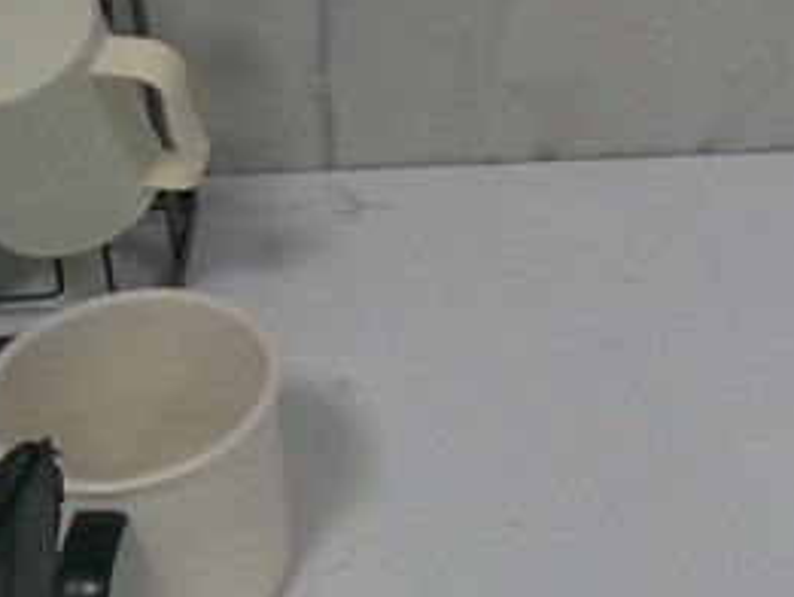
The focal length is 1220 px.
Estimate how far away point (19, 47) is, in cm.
43.4
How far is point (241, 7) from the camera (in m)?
0.593
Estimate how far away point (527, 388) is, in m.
0.507
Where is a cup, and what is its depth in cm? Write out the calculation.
Pixel: (150, 382)
Edges: (68, 308), (269, 595)
Apparent span = √((269 - 68)² + (595 - 308)²) = 350 px
Actual span ≈ 11.7 cm
Depth = focal length × actual span / apparent span = 1220 × 11.7 / 350 = 40.8 cm
